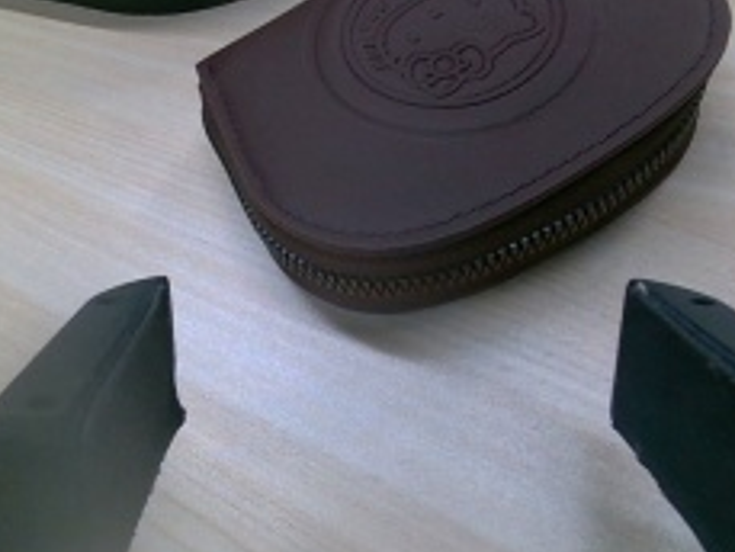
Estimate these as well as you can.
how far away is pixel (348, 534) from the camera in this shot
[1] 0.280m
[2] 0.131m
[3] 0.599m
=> 2
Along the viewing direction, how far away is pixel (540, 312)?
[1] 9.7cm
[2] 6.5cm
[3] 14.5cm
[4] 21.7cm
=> 3
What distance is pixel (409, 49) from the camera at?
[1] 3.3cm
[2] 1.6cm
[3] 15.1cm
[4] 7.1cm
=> 3
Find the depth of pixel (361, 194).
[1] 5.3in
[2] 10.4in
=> 1
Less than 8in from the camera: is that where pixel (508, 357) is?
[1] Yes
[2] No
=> 1
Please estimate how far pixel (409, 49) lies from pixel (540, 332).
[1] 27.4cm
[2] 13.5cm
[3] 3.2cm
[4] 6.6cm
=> 4
